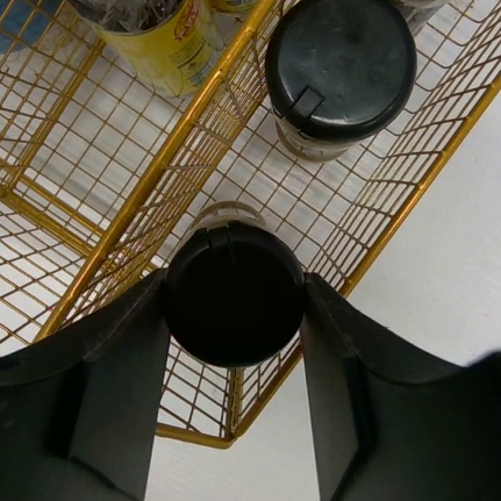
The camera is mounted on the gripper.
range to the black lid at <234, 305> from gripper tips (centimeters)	2
